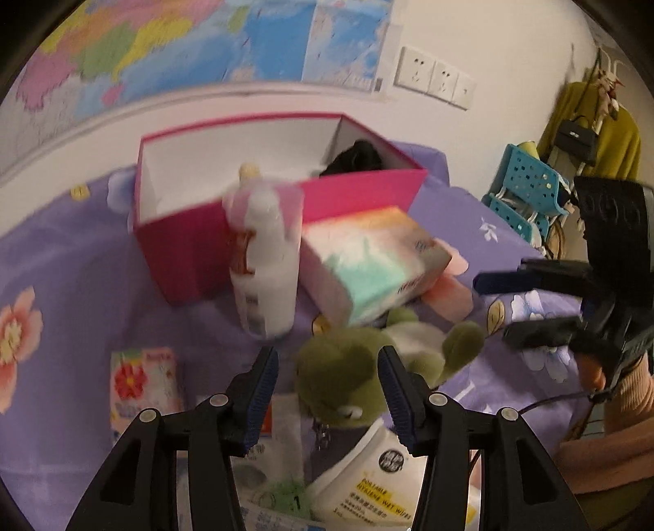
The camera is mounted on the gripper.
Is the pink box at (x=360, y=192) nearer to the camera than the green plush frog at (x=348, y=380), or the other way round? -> green plush frog
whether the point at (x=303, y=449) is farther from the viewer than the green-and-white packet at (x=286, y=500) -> yes
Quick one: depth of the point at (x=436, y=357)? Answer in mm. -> 132
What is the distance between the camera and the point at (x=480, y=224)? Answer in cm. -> 36.9
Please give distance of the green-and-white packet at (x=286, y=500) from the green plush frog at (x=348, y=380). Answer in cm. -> 8.9
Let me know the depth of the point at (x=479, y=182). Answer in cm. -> 66.4
